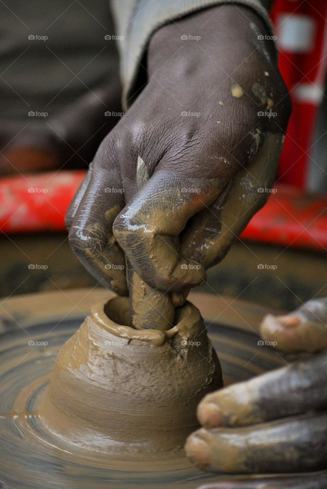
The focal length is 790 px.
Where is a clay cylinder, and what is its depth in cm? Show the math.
Position in the image: (131, 382)
Edges: (41, 417), (214, 351)
Span in the image = sqrt((214 - 41)^2 + (417 - 351)^2) = 185 px
Real span: about 9.5 cm
Distance from the camera = focal length * real span / span in the image = 790 * 9.5 / 185 = 40.6 cm
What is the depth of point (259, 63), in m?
0.412
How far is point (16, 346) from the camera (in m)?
0.495
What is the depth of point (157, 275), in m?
0.393
